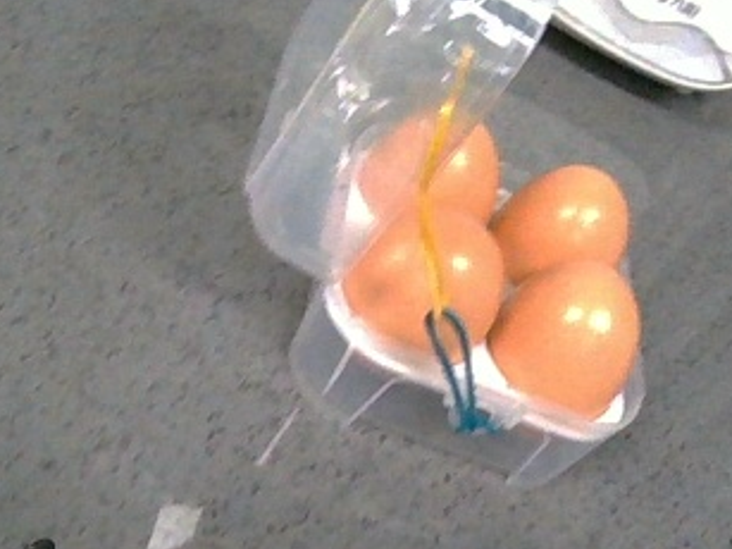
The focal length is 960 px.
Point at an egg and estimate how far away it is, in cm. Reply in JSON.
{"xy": [566, 335], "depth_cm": 25.3}
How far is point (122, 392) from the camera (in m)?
0.25
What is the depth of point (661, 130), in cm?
48.6
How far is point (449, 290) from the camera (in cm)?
24.1
